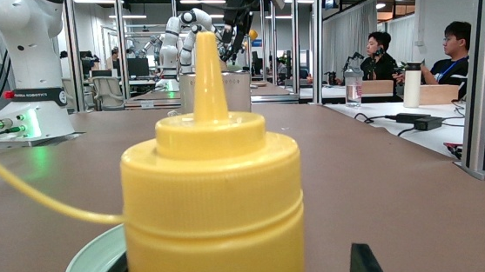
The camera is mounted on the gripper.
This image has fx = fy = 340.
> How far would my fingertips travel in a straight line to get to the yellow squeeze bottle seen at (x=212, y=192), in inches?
3.5
